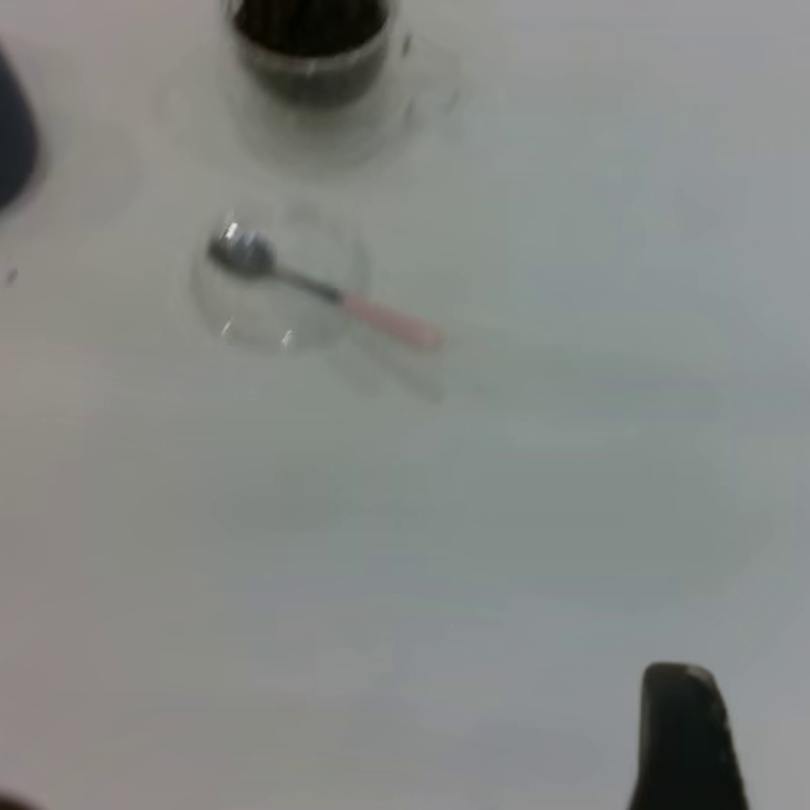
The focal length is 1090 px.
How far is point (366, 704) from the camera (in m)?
0.464
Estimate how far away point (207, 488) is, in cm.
50.5
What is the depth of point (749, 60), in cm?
64.8
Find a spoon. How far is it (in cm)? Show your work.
Location: (242, 251)
Endpoints: (212, 236), (437, 349)
Span in the image = √((437 - 212)² + (349 - 236)²) = 252 px
True span ≈ 13.2 cm
Distance from the camera = focal length × true span / span in the image = 1090 × 13.2 / 252 = 57.1 cm
